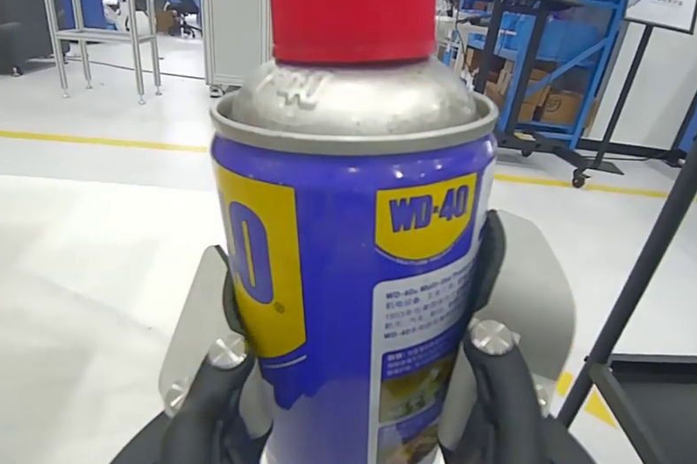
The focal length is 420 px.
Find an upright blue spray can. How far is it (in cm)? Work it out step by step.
Pixel: (347, 292)
Edge pixels: (219, 201), (488, 205)
Size in pixels = sqrt((488 - 219)^2 + (205 - 201)^2) = 269 px
True size: about 5.5 cm
Depth = focal length * true size / size in pixels = 420 * 5.5 / 269 = 8.6 cm
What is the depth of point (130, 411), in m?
0.25
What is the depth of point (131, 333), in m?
0.30
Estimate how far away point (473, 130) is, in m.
0.08
